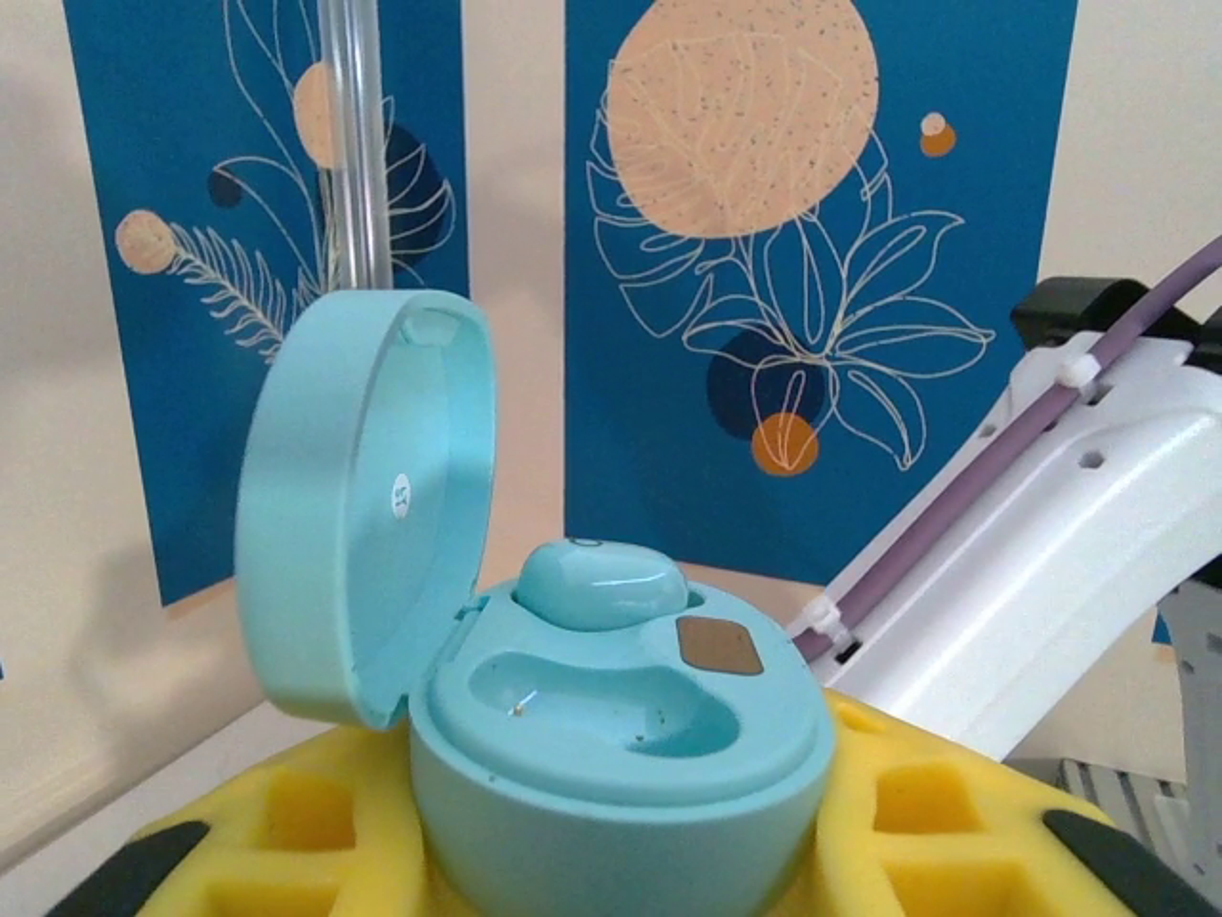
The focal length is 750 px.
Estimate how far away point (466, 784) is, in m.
0.066
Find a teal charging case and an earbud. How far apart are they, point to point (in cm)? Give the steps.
Teal charging case: at (592, 746), depth ≈ 6.7 cm
Earbud: at (579, 583), depth ≈ 8.7 cm
Difference across the image ≈ 1.2 cm
Depth difference = 8.7 - 6.7 = 2.0 cm
Total distance = √(difference across the image² + depth difference²) = √(1.2² + 2.0²) = 2.3 cm
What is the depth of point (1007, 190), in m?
0.585
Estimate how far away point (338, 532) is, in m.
0.066
